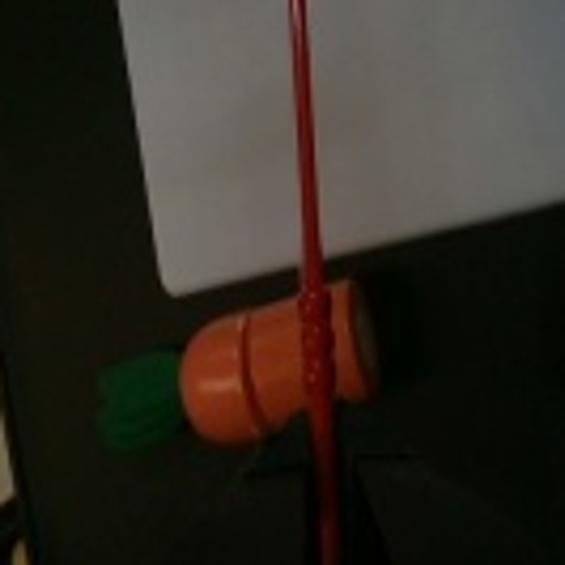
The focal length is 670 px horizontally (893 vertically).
the spot at (380, 452) z-depth - 4.5 in
the spot at (507, 346) z-depth - 9.2 in
the spot at (82, 184) z-depth - 12.4 in
the spot at (61, 146) z-depth - 12.5 in
the spot at (550, 418) z-depth - 9.0 in
the spot at (465, 65) z-depth - 8.9 in
depth of the spot at (23, 469) - 13.9 in
